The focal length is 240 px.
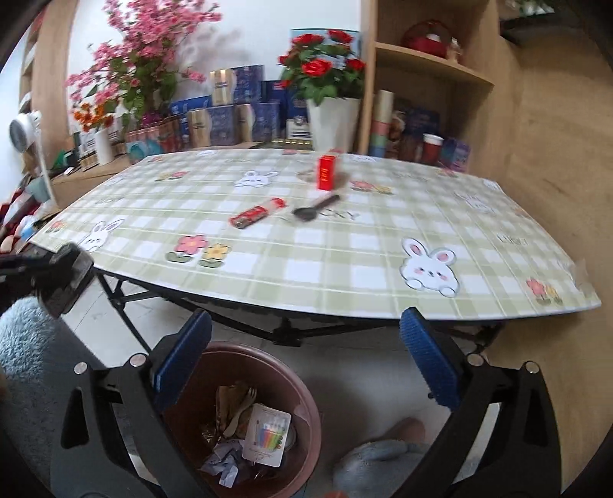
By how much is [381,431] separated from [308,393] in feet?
1.277

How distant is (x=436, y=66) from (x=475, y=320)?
2.443ft

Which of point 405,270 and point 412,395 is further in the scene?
point 412,395

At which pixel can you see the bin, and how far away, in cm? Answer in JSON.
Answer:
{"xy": [303, 406], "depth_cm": 26.3}

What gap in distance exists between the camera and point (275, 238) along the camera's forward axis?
0.276 metres

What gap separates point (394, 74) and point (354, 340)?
1.032 m

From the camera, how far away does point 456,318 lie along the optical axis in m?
0.181

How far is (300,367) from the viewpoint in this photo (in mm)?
616

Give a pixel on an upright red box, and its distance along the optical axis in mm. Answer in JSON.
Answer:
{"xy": [326, 173], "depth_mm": 380}

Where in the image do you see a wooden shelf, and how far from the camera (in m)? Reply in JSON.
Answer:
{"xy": [428, 66], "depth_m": 0.522}

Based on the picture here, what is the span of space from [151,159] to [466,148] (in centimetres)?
111.6

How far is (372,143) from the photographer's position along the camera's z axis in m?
0.674

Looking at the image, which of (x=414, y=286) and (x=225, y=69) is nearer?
(x=414, y=286)

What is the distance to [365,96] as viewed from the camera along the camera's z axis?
0.577 metres

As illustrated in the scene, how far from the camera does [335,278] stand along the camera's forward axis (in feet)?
0.738

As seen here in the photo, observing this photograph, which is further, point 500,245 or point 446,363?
point 500,245

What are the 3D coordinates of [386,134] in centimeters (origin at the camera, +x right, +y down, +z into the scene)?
(25.2, -35.1, 66.0)

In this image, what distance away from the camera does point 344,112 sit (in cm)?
61.7

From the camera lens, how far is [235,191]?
387 mm

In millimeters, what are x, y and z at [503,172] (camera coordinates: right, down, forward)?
(684, -253, 579)

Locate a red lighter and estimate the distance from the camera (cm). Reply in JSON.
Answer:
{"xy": [257, 212], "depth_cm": 30.8}

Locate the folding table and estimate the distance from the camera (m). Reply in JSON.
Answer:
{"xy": [383, 275], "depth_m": 0.230}
